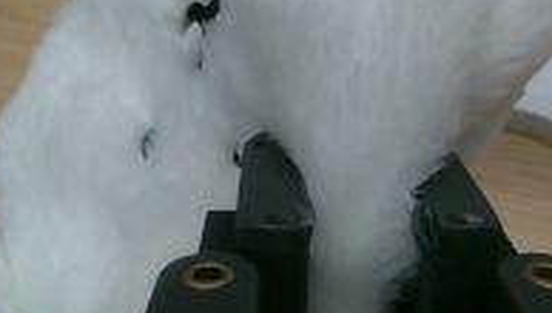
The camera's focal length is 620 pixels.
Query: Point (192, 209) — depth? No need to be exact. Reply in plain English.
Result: The depth is 11 cm.
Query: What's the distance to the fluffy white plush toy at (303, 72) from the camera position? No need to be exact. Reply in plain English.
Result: Maybe 9 cm.
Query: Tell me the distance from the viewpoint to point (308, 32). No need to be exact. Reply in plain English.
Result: 9 cm.
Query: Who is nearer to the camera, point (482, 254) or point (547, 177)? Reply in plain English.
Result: Pretty sure it's point (482, 254).
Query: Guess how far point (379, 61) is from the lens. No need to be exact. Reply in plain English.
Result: It's 8 cm away.
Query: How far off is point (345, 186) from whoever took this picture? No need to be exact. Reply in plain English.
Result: Estimated at 8 cm.
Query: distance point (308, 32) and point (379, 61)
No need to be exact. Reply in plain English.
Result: approx 1 cm
